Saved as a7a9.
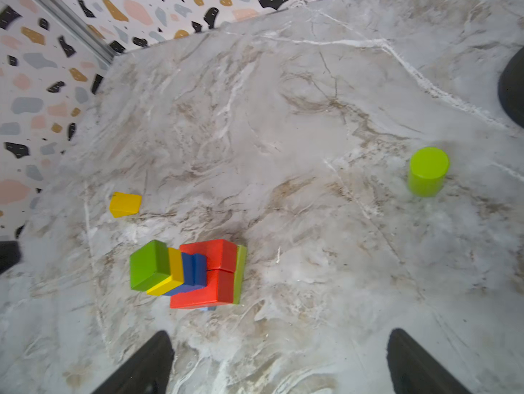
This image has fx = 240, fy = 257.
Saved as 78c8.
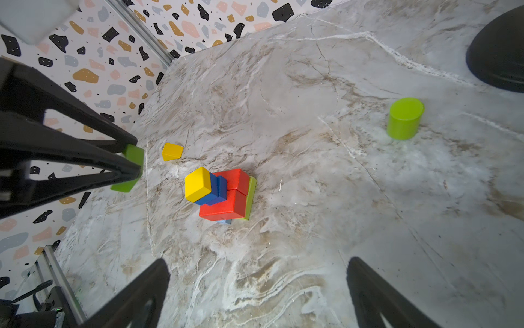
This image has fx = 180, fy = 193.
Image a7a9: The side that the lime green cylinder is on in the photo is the right.
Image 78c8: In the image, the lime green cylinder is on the right.
